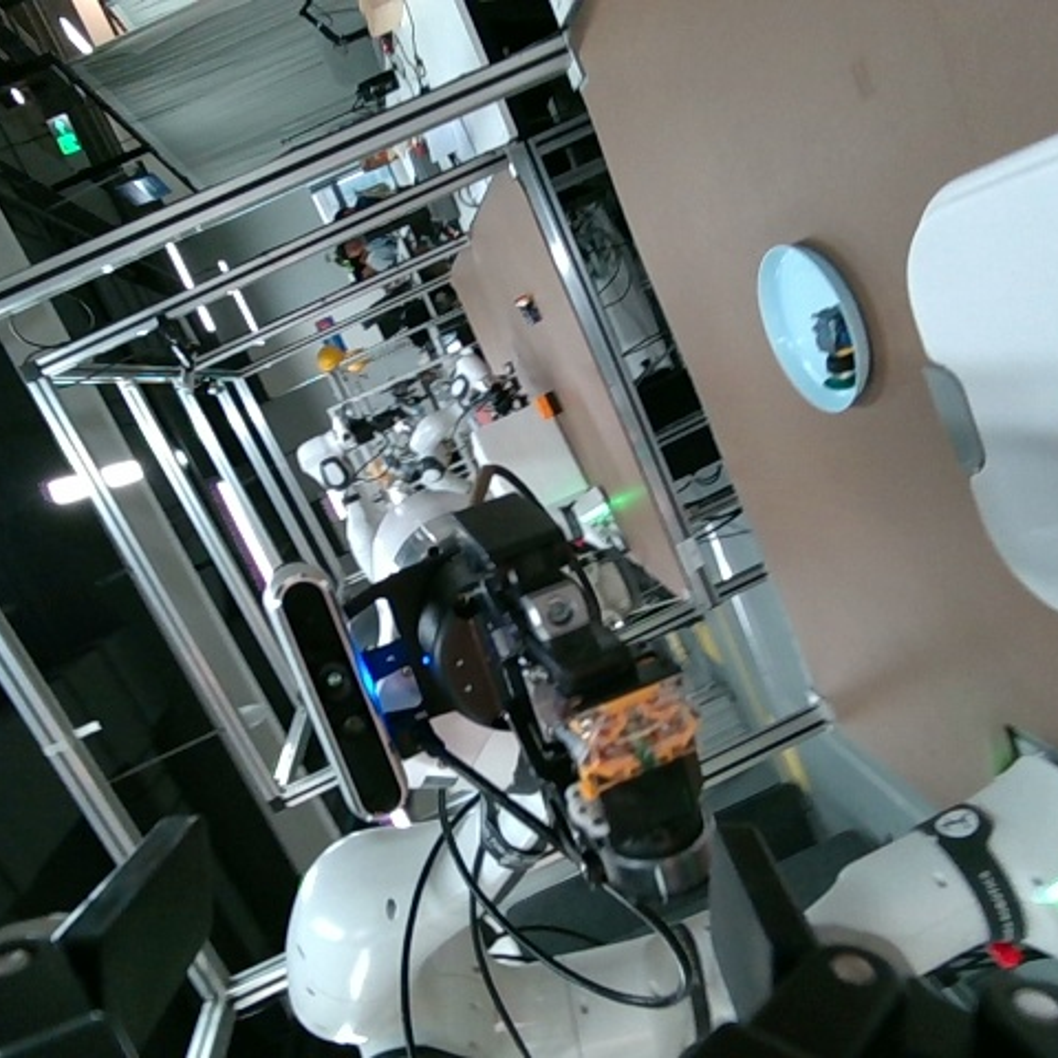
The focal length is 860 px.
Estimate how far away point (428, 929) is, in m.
0.61
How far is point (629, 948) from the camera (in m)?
0.79
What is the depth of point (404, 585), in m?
0.34
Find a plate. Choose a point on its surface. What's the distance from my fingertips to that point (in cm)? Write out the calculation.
Where the fingertips would meet: pixel (467, 843), depth ≈ 16.4 cm
Plate: pixel (814, 325), depth ≈ 88.3 cm
Ahead = object depth - fingertip depth = 88.3 - 16.4 = 71.9 cm
Right of the fingertips ≈ 31.3 cm
Down from the fingertips ≈ -27.5 cm
Total distance = √(ahead² + right² + down²) = √(71.9² + 31.3² + (-27.5)²) = 83.1 cm
